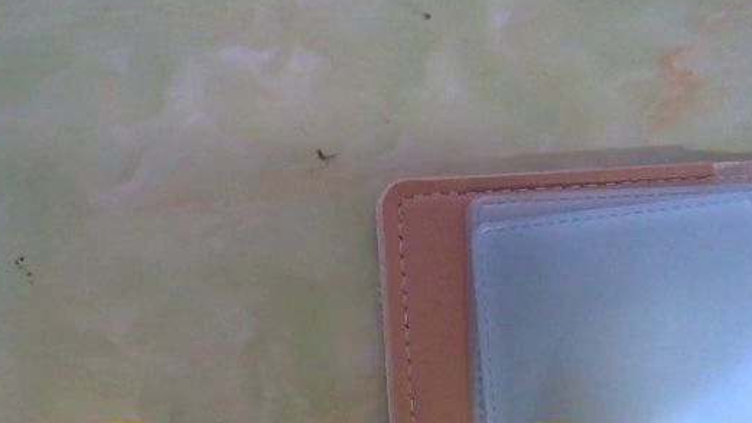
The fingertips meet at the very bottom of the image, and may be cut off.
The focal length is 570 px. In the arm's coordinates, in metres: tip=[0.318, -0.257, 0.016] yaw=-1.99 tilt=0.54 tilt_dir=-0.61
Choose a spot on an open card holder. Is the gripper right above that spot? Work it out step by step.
Open card holder: pixel (430, 370)
Going straight down, the gripper lands at: (333, 411)
Gap right in the picture ≈ 0.018 m
Gap up in the picture ≈ 0.007 m
Picture right, in the arm's axes = (cos(yaw), sin(yaw)) = (cos(-1.99), sin(-1.99)) = (-0.407, -0.913)
Picture up, in the arm's axes = (-sin(yaw), cos(yaw)) = (0.913, -0.407)
Move = gap right × picture right + gap up × picture up = 0.018 × (-0.407, -0.913) + 0.007 × (0.913, -0.407) = (-0.001, -0.019) m
Target = tip + move = (0.318, -0.257) + (-0.001, -0.019) = (0.317, -0.276) m
Length of the move = √((-0.001)² + (-0.019)²) = 0.019 m
Lined up (within 0.02 m)? 0.019 < 0.02, so yes
